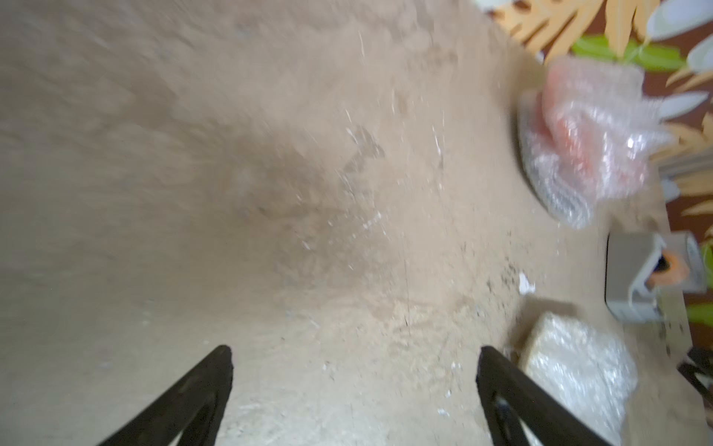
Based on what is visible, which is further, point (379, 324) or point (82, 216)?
point (379, 324)

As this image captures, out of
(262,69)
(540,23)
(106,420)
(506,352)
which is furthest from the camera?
(540,23)

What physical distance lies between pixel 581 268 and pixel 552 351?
0.135 meters

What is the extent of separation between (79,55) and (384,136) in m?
0.191

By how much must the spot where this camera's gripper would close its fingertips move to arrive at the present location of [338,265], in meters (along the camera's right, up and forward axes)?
(-0.012, 0.020, 0.081)

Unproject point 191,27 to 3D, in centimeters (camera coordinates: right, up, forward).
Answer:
(-10.5, 11.5, 15.9)

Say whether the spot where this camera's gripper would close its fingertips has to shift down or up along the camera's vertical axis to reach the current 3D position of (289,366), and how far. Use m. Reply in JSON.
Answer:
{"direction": "down", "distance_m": 0.033}

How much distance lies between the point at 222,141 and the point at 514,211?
293 millimetres

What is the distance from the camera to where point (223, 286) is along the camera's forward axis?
14.3cm

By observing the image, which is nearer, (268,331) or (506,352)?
(268,331)

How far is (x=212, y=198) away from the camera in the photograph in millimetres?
148

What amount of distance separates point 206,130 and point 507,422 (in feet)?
0.639

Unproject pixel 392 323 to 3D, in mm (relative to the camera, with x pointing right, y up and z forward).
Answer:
(28, -73, 188)

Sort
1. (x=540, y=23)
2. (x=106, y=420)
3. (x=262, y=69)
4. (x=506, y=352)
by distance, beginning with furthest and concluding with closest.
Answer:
(x=540, y=23), (x=506, y=352), (x=262, y=69), (x=106, y=420)

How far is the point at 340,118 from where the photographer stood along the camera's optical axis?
0.650 ft

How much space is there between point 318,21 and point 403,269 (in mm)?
202

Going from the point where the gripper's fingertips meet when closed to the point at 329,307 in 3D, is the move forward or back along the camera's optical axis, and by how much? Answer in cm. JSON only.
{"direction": "forward", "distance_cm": 7.3}

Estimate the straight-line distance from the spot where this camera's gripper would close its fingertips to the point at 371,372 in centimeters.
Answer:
9.3

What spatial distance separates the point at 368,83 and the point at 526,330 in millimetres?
276

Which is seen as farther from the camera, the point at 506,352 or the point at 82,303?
the point at 506,352

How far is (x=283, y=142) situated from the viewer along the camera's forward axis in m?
0.174

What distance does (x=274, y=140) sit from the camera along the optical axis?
17.1 centimetres

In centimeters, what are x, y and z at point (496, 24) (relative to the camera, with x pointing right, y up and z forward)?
(19.3, 24.9, 33.9)

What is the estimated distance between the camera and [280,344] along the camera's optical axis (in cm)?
15.1

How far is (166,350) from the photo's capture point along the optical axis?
0.416 feet

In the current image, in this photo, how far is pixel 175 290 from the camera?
5.23 inches

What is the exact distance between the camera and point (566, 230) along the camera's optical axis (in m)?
0.327
